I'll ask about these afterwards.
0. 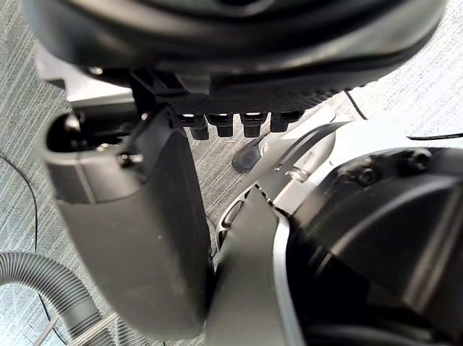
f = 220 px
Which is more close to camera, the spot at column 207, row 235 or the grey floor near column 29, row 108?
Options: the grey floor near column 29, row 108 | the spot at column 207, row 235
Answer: the spot at column 207, row 235
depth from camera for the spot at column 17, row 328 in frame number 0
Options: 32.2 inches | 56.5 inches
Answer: 32.2 inches
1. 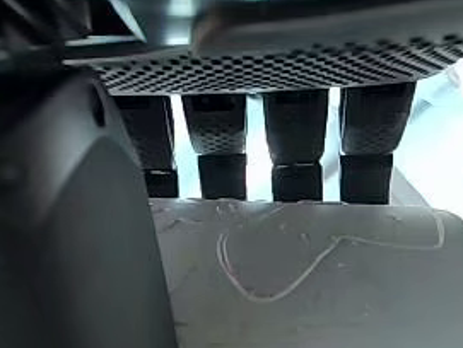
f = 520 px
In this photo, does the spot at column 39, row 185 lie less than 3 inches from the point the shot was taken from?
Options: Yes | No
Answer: Yes
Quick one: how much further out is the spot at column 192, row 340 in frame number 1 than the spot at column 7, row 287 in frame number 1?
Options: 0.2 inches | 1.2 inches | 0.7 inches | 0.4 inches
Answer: 1.2 inches
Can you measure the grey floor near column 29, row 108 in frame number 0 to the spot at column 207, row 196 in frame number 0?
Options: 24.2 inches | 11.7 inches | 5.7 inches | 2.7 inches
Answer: 24.2 inches
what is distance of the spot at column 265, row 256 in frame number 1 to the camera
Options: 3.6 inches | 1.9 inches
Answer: 3.6 inches
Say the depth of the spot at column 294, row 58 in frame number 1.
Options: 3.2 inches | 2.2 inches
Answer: 3.2 inches
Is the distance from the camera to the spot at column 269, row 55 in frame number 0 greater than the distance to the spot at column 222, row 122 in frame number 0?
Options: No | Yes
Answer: No
